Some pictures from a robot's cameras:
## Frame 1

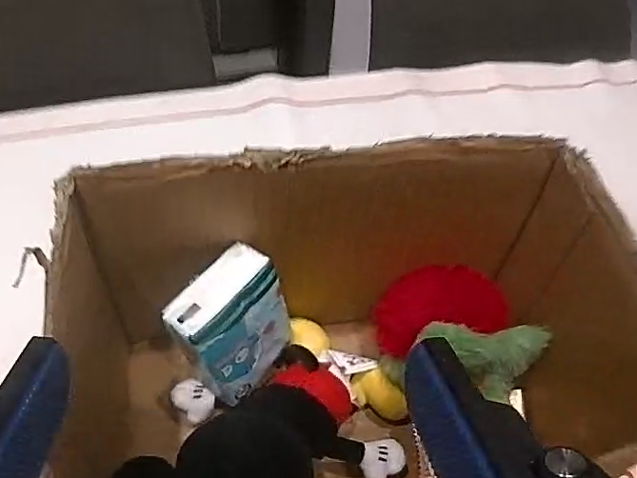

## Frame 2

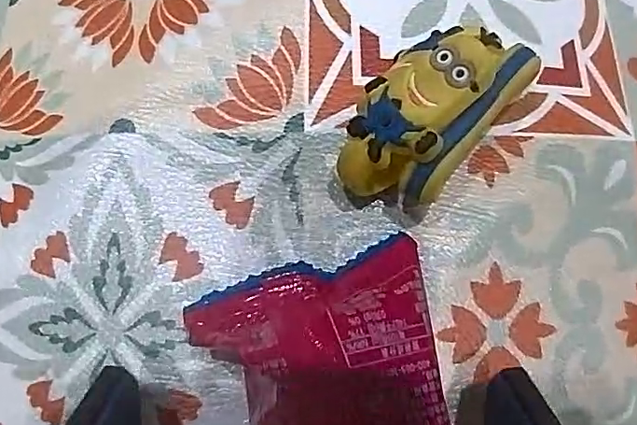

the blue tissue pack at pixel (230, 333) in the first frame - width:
5.3 cm
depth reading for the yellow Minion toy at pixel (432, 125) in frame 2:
11.6 cm
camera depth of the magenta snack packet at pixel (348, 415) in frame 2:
10.3 cm
